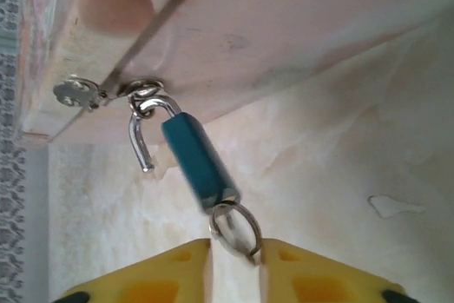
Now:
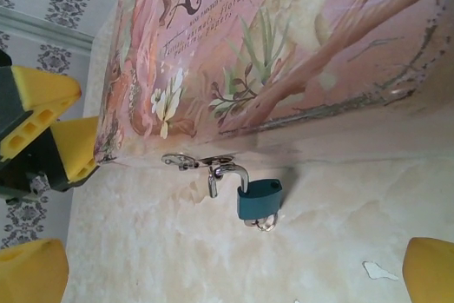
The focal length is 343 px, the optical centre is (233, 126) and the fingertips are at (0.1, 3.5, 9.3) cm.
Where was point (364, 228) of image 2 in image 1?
[362, 150]
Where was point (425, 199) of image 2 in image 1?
[447, 78]
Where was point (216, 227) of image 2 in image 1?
[183, 201]
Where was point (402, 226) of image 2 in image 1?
[417, 130]
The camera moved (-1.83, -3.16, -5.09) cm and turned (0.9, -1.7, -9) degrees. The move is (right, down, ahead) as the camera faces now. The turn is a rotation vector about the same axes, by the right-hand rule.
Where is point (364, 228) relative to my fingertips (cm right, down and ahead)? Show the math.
In image 1: (362, 150)
Lens distortion: small
With the camera's turn undone = (362, 150) rotated by (-0.9, 1.7, 9) degrees = (368, 177)
Disparity in y = 177 - 228 = -51 px
Pixels from centre = 177 - 126 = 51 px
Depth = (focal length * move down - pixels from centre * move ahead) / disparity = (343 * (-3.16) - 51 * (-5.09)) / (-51) = (-1083.88 - (-259.59)) / (-51) = -824.29 / (-51) = 16.2 cm
Right of the camera = (x - centre x) * depth / focal length = (364 - 233) * 16.2 / 343 = 6.2 cm
Down from the camera = (y - centre y) * depth / focal length = (228 - 126) * 16.2 / 343 = 4.8 cm
From the fingertips = (right, down, depth) - fingertips = (6.2, 4.8, 16.2) - (0.1, 3.5, 9.3) = (6.1, 1.3, 6.9) cm
Is that point where the fingertips would close? no
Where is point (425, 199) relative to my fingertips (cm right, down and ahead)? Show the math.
In image 1: (447, 78)
Lens distortion: small
With the camera's turn undone = (447, 78) rotated by (-0.9, 1.7, 9) degrees = (466, 118)
Disparity in y = 118 - 199 = -81 px
Pixels from centre = 118 - 126 = -8 px
Depth = (focal length * move down - pixels from centre * move ahead) / disparity = (343 * (-3.16) - (-8) * (-5.09)) / (-81) = (-1083.88 - 40.72) / (-81) = -1124.6 / (-81) = 13.9 cm
Right of the camera = (x - centre x) * depth / focal length = (425 - 233) * 13.9 / 343 = 7.8 cm
Down from the camera = (y - centre y) * depth / focal length = (199 - 126) * 13.9 / 343 = 3.0 cm
From the fingertips = (right, down, depth) - fingertips = (7.8, 3.0, 13.9) - (0.1, 3.5, 9.3) = (7.7, -0.5, 4.6) cm
Is that point where the fingertips would close? no
